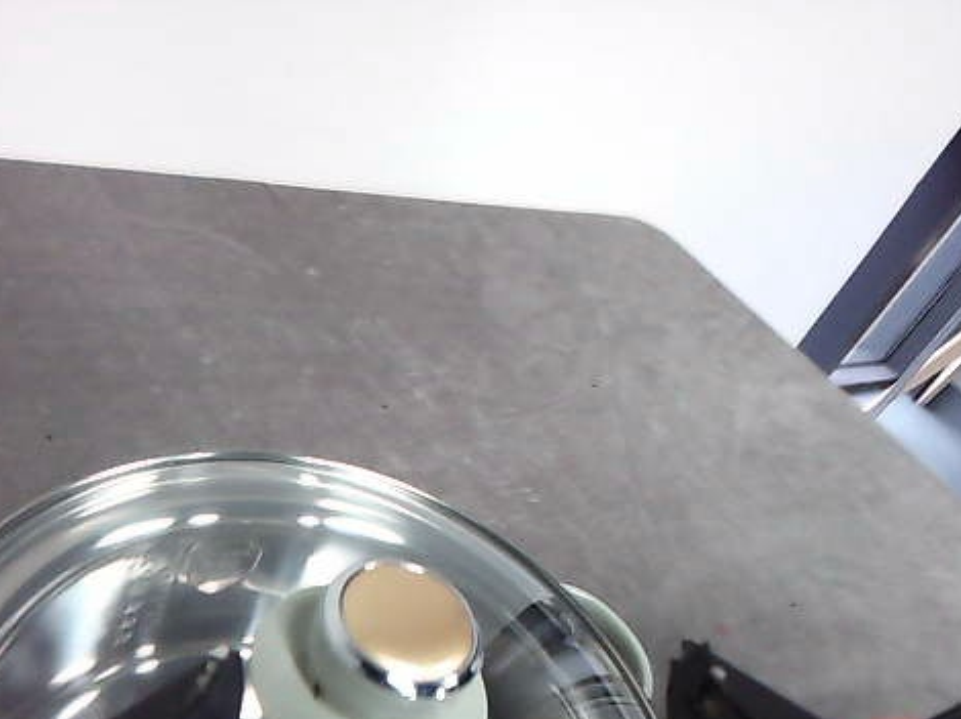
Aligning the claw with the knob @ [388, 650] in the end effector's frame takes 1.9 centimetres to the left and 5.3 centimetres down.
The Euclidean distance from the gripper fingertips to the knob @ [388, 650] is 11.4 centimetres.
